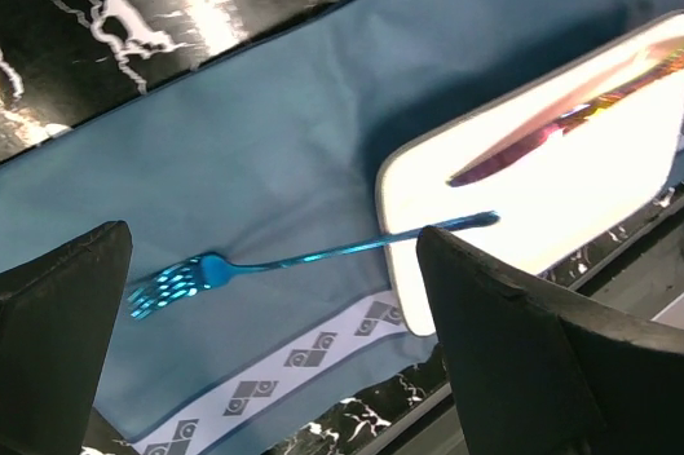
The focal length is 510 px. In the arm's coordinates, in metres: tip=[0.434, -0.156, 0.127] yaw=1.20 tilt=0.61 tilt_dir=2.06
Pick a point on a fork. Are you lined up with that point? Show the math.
Fork: pixel (204, 272)
Going straight down, the gripper lands at: (179, 124)
Error right in the picture ≈ 0.009 m
Error up in the picture ≈ -0.087 m
Picture right, in the arm's axes = (cos(yaw), sin(yaw)) = (cos(1.20), sin(1.20)) = (0.362, 0.932)
Picture up, in the arm's axes = (-sin(yaw), cos(yaw)) = (-0.932, 0.362)
Move = error right × picture right + error up × picture up = 0.009 × (0.362, 0.932) + (-0.087) × (-0.932, 0.362) = (0.084, -0.023) m
Target = tip + move = (0.434, -0.156) + (0.084, -0.023) = (0.518, -0.179) m
Length of the move = √(0.084² + (-0.023)²) = 0.087 m
Lined up (within 0.02 m)? 0.087 ≥ 0.02, so no
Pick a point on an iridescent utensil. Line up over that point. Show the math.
Iridescent utensil: pixel (670, 54)
Going straight down, the gripper lands at: (179, 124)
Error right in the picture ≈ 0.315 m
Error up in the picture ≈ 0.020 m
Picture right, in the arm's axes = (cos(yaw), sin(yaw)) = (cos(1.20), sin(1.20)) = (0.362, 0.932)
Picture up, in the arm's axes = (-sin(yaw), cos(yaw)) = (-0.932, 0.362)
Move = error right × picture right + error up × picture up = 0.315 × (0.362, 0.932) + 0.020 × (-0.932, 0.362) = (0.095, 0.301) m
Target = tip + move = (0.434, -0.156) + (0.095, 0.301) = (0.529, 0.145) m
Length of the move = √(0.095² + 0.301²) = 0.316 m
Lined up already (within 0.02 m)? 0.316 ≥ 0.02, so no
